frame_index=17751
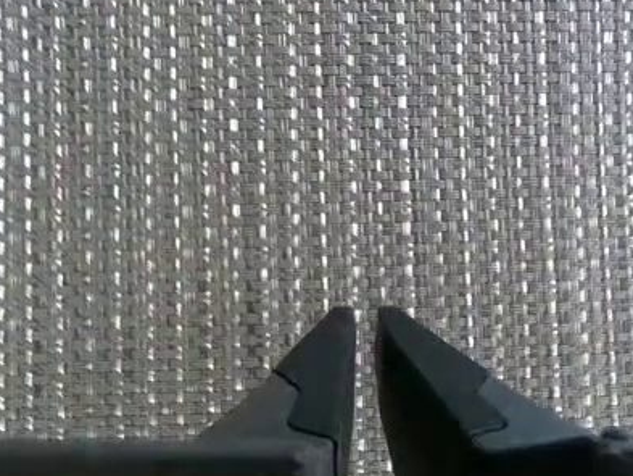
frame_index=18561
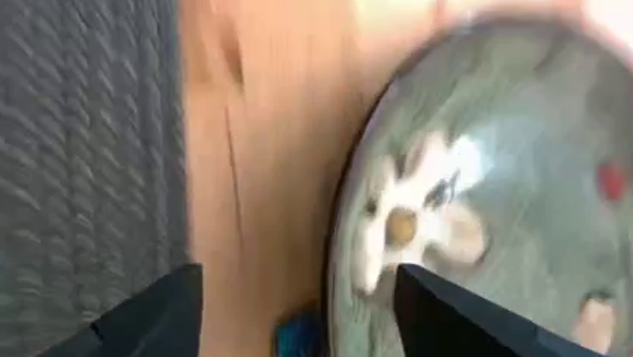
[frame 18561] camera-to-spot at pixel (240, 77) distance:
15.4 centimeters
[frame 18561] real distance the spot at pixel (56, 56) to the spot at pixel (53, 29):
0.7 centimeters
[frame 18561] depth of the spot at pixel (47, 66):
12.6 centimeters
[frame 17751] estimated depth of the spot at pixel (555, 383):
13.3 centimeters
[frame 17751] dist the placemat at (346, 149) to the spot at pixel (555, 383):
8.2 centimeters
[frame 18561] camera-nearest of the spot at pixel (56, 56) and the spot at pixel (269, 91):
the spot at pixel (56, 56)
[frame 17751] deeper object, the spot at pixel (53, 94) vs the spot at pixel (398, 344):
the spot at pixel (53, 94)
